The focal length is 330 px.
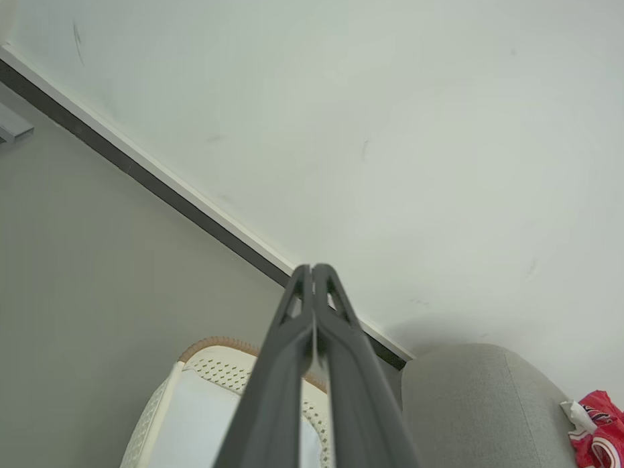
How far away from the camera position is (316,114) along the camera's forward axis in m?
0.554

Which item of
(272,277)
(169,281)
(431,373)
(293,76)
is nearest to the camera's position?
(293,76)

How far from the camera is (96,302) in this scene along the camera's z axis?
0.485m

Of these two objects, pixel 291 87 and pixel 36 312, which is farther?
pixel 291 87

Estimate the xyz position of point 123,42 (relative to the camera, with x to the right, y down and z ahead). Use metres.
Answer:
(-0.306, -0.312, 0.527)

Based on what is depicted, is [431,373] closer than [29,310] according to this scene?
No

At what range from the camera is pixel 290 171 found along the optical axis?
61.9 centimetres

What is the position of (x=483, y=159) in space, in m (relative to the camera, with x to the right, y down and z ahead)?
(0.291, -0.126, 0.558)

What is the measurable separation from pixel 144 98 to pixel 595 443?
93.1 cm

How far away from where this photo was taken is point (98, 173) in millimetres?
619

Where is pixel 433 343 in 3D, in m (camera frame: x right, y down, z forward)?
(0.316, 0.285, 0.837)

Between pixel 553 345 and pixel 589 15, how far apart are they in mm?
706

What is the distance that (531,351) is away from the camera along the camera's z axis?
0.807m

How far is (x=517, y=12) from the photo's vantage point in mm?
440

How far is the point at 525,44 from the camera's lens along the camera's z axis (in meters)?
0.459

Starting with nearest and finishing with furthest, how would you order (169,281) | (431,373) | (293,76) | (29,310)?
(29,310)
(293,76)
(169,281)
(431,373)

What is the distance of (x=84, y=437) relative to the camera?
14.94 inches

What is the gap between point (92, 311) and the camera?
0.473 meters

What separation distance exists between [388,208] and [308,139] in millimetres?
201

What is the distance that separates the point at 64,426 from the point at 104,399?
0.054 m

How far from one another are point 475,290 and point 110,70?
83.5 centimetres

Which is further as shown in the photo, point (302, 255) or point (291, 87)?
point (302, 255)

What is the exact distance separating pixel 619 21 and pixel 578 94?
0.316ft
